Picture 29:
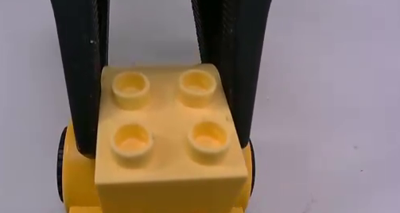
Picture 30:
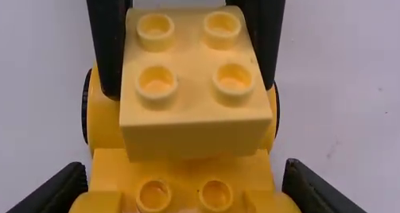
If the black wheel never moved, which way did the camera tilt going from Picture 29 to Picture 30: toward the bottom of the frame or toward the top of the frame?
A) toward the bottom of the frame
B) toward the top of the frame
A
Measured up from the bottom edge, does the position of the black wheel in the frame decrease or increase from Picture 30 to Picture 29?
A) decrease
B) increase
A
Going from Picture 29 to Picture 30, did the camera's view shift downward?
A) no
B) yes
B
